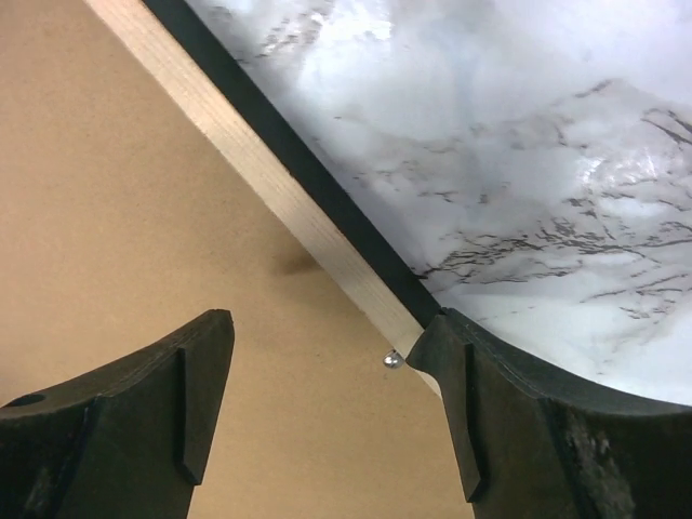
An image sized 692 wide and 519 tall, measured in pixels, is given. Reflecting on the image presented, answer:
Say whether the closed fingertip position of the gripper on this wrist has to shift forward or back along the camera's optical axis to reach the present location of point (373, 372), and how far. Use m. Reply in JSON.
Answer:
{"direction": "forward", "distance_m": 0.034}

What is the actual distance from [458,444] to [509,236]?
68 millimetres

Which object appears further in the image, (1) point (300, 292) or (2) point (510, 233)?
(1) point (300, 292)

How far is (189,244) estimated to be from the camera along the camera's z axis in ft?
0.547

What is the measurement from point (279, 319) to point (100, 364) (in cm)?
10.9

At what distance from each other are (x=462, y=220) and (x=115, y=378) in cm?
11.1

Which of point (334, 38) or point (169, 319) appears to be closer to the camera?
point (334, 38)

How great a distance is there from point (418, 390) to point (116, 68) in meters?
0.167

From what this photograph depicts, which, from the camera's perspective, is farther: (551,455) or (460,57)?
(460,57)

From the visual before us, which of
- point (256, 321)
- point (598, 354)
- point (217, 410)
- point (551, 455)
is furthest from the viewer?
point (256, 321)

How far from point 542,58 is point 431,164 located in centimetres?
4.2

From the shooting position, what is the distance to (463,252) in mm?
150

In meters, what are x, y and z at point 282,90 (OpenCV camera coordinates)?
(-0.022, -0.056, 0.139)

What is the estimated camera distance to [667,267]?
132 mm

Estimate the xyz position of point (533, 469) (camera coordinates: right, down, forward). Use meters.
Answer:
(0.031, 0.035, 0.070)

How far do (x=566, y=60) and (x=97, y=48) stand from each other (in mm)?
143

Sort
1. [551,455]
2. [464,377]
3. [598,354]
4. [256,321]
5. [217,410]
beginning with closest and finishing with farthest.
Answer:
[551,455]
[464,377]
[217,410]
[598,354]
[256,321]

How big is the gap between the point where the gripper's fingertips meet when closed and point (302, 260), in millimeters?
26

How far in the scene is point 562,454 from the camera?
6.0 centimetres

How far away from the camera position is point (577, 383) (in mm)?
80

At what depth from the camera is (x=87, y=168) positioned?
158 millimetres

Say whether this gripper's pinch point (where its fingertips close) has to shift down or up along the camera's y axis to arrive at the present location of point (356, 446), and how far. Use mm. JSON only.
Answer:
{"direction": "down", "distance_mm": 72}

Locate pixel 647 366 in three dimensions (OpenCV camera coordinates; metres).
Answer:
(0.108, 0.038, 0.152)

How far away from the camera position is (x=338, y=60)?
0.129m

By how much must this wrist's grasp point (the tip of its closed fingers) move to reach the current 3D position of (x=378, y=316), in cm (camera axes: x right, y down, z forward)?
(1.7, 0.0, 0.5)

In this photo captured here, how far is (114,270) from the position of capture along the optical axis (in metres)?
0.181

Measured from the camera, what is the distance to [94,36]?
0.135 meters
